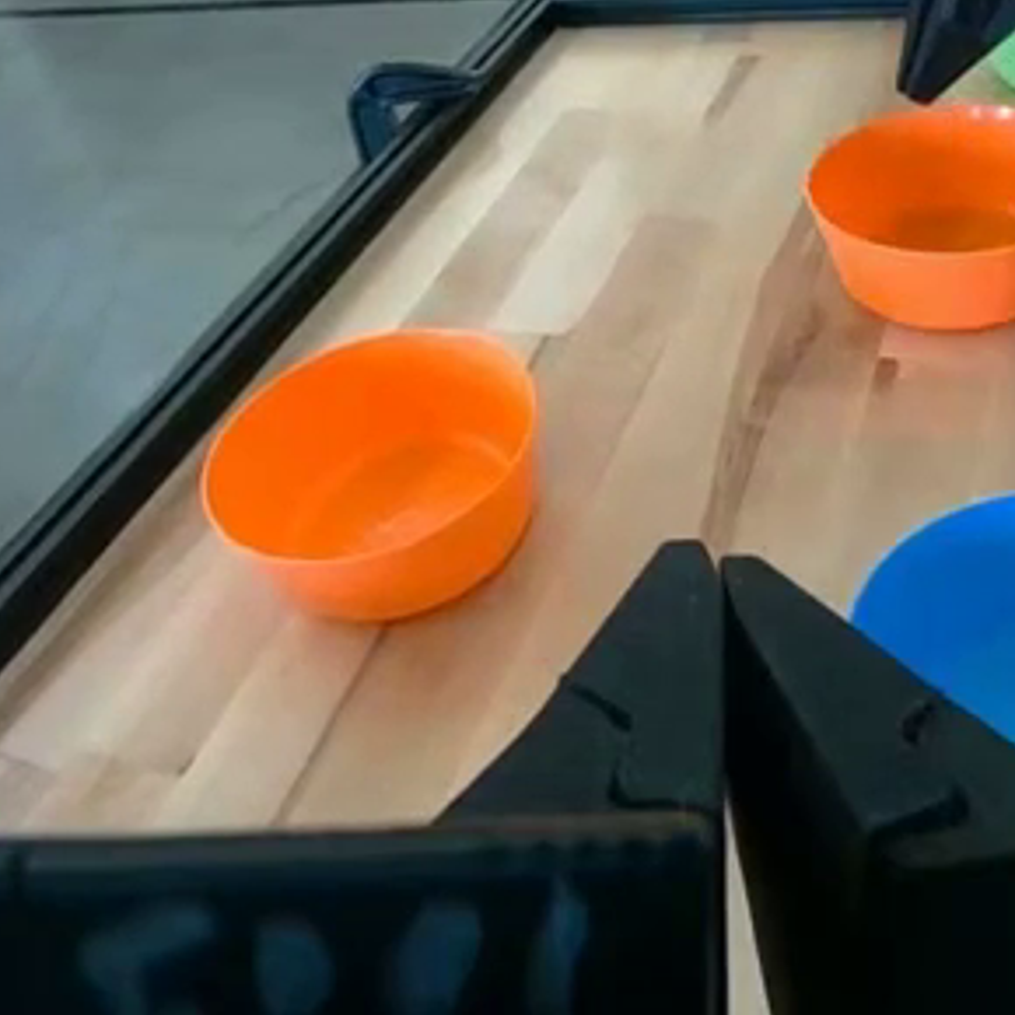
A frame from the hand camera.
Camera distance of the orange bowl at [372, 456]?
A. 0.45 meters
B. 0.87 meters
A

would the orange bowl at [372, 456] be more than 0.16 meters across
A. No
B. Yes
A

